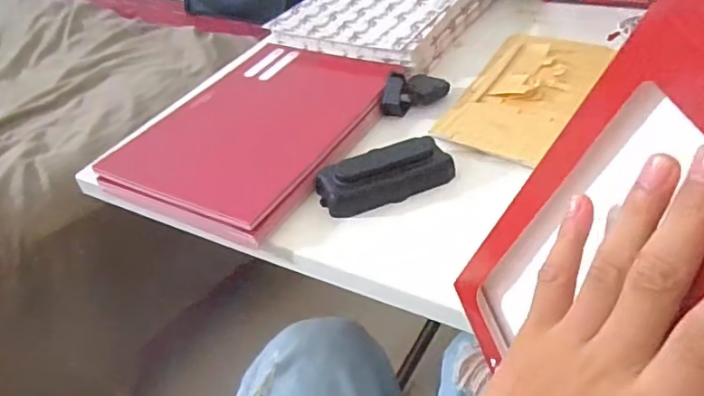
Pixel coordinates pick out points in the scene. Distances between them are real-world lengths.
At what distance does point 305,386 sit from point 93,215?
42.8 cm

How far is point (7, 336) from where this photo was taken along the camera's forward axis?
2.051 ft

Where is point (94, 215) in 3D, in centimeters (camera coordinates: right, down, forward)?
(-33.2, 2.3, 69.8)

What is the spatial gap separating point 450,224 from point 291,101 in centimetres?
22.9

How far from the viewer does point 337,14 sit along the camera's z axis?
2.081 feet

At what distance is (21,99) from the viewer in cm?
87.3

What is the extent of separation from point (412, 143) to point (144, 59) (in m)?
0.648

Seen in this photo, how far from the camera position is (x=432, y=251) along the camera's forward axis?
0.401 metres

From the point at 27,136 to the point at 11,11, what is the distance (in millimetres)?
514

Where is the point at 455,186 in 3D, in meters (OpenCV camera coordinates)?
(0.084, -0.009, 0.439)

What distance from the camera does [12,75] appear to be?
0.953m

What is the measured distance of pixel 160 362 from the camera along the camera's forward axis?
0.828 meters

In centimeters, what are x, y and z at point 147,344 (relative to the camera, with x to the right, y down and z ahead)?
(-30.5, 21.8, 80.9)

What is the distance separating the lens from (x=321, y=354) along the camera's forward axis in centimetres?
43.1

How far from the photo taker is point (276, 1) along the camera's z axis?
1.067 m

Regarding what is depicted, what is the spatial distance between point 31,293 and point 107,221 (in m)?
0.125

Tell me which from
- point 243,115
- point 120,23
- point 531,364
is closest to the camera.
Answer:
point 531,364

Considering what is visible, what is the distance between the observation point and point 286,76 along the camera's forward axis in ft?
1.886

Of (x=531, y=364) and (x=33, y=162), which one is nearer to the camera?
(x=531, y=364)

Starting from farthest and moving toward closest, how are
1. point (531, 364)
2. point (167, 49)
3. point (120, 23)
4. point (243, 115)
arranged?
point (120, 23), point (167, 49), point (243, 115), point (531, 364)

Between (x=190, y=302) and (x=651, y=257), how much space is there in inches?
30.68

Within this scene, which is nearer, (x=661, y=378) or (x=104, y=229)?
(x=661, y=378)

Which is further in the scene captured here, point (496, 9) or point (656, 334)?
point (496, 9)
